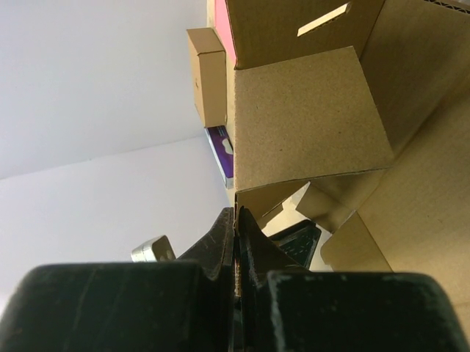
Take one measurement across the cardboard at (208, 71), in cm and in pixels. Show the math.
True size: about 19.8 cm
Edges: (204, 27), (215, 126)
Apparent size = sqrt((215 - 204)^2 + (126 - 27)^2) = 100 px
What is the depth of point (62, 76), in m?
0.620
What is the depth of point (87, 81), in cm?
65.4
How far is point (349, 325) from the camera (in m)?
0.030
